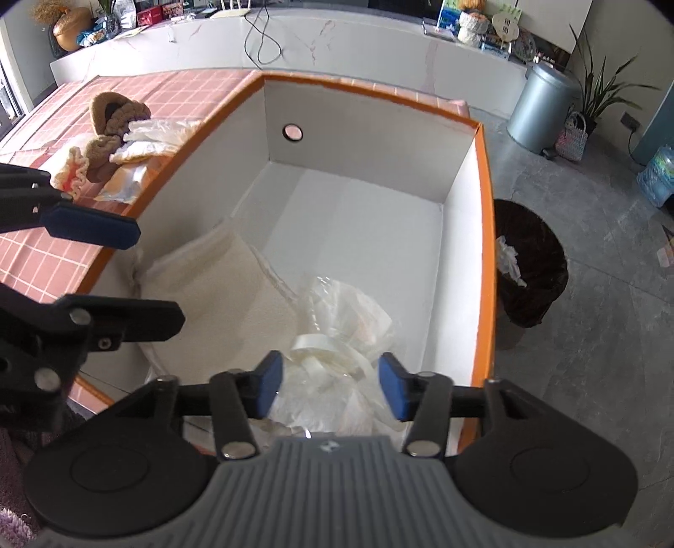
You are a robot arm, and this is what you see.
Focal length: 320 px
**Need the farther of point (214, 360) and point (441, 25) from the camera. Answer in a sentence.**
Given point (214, 360) and point (441, 25), the farther one from the lens is point (441, 25).

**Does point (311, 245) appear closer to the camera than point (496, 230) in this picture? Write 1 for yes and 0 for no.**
1

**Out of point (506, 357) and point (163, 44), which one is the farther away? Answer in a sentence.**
Between point (506, 357) and point (163, 44), the greater distance from the camera belongs to point (163, 44).

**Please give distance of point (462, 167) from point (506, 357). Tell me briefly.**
Straight-line distance, point (462, 167) to point (506, 357): 58.7 cm.

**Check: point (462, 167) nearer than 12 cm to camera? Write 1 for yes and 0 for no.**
0

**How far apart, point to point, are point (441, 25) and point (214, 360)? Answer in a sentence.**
Taking depth into account, point (441, 25) and point (214, 360) are 171.4 cm apart.

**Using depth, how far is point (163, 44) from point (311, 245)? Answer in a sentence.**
A straight line from point (163, 44) to point (311, 245) would be 181.4 cm long.

